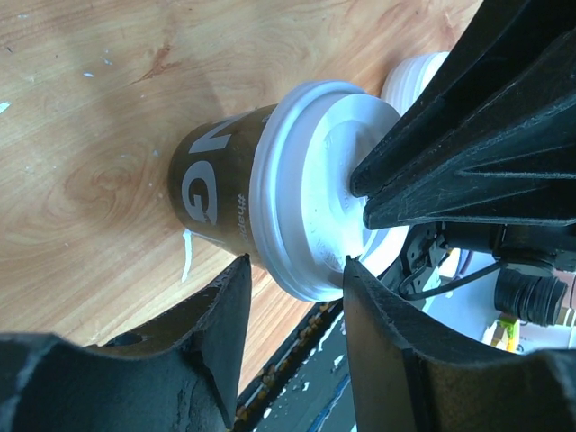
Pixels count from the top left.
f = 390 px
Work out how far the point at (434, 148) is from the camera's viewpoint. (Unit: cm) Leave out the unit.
12.4

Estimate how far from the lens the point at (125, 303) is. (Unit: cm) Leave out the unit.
19.8

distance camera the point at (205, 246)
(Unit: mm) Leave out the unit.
229

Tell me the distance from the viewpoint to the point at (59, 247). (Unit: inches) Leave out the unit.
6.8

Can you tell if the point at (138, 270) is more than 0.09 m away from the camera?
Yes.

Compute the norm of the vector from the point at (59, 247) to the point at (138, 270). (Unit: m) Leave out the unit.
0.039

